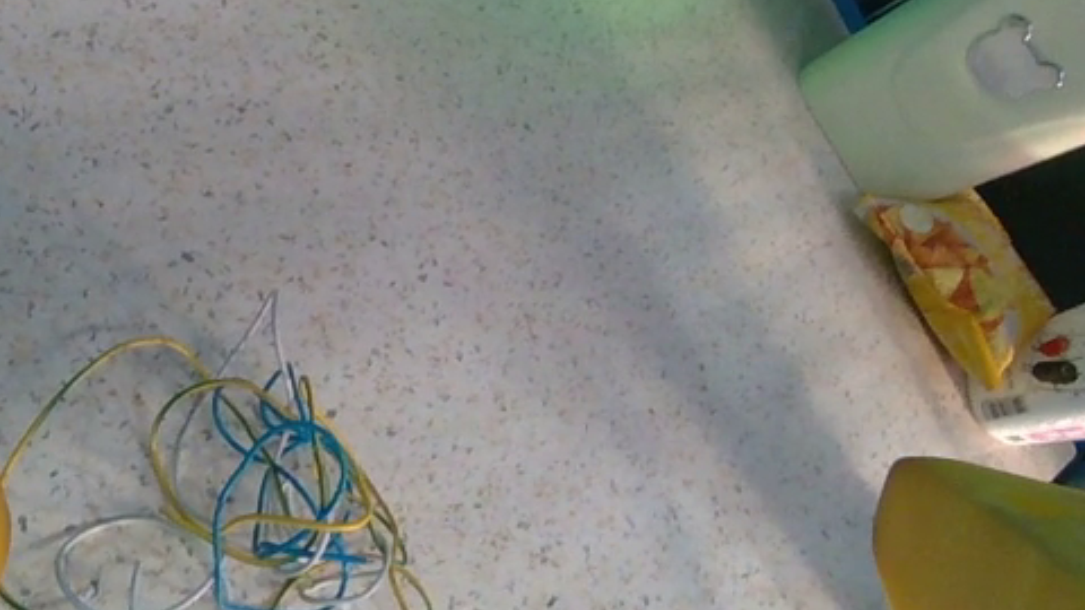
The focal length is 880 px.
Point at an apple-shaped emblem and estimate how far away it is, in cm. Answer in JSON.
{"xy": [1009, 59], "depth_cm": 49.9}
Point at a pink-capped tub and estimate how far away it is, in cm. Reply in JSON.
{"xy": [1059, 385], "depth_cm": 50.3}
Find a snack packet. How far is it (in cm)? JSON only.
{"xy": [941, 283], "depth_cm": 52.7}
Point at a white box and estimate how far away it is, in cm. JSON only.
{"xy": [912, 125], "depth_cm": 54.7}
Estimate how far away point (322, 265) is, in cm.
33.3
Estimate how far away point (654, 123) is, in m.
0.49
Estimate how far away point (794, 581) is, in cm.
39.6
